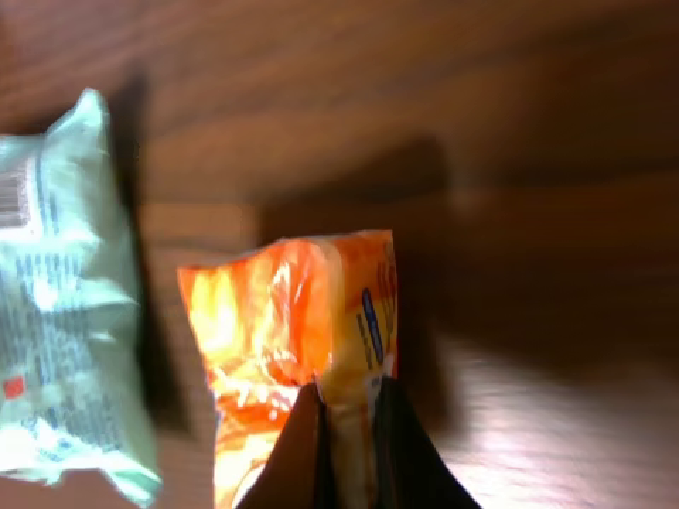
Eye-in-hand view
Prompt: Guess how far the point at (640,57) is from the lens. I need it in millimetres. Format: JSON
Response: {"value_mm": 91}

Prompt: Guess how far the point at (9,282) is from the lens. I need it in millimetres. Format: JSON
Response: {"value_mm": 129}

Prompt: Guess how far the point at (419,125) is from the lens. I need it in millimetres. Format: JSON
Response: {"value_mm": 111}

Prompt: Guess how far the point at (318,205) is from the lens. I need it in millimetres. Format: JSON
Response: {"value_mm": 125}

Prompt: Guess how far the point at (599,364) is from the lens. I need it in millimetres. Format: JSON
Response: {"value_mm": 101}

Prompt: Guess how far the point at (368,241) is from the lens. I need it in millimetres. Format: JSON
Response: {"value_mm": 98}

